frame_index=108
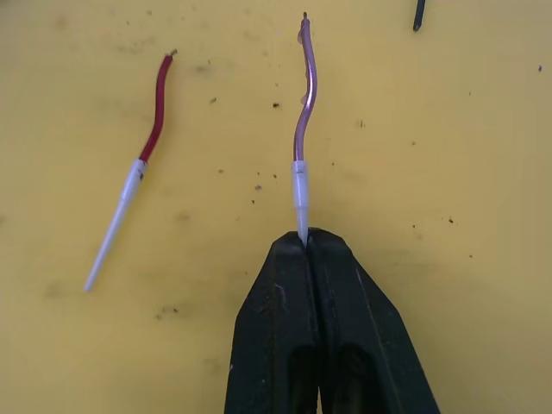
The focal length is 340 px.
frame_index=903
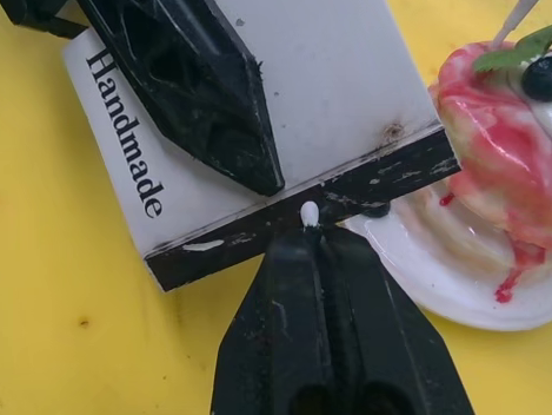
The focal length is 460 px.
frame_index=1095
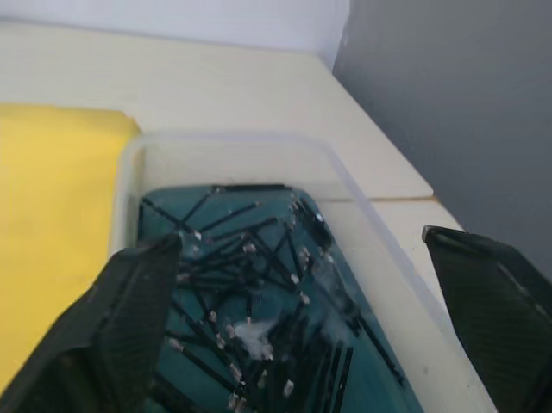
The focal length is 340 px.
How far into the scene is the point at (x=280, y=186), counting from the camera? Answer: 262 millimeters.
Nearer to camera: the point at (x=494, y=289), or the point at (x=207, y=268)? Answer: The point at (x=494, y=289).
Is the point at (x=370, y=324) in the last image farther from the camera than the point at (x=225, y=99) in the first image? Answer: Yes.
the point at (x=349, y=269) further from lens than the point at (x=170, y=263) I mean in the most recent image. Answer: Yes.
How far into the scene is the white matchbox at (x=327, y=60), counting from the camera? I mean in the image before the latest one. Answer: 100 millimeters.
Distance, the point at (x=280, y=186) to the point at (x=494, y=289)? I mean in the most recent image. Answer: 199 millimeters.
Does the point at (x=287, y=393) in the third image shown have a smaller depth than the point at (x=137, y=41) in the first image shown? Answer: No.
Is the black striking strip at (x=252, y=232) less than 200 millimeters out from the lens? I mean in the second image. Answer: Yes.
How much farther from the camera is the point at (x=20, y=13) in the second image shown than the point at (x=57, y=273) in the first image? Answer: 20 millimeters.
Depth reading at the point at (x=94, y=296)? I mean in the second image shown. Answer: 147 millimeters.
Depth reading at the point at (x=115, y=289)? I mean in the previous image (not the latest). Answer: 149 millimeters.
